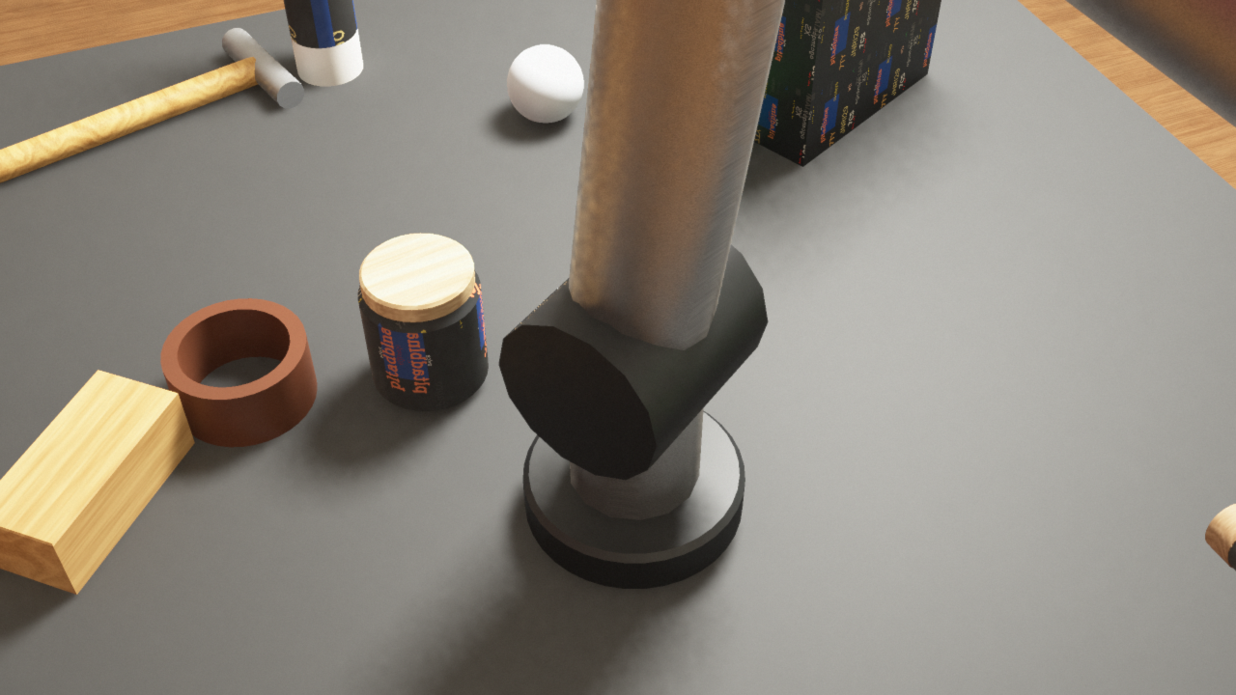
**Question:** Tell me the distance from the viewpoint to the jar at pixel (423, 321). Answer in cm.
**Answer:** 89.1

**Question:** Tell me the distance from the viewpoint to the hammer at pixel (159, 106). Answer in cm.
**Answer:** 117.9

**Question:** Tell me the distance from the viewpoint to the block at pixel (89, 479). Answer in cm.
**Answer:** 84.3

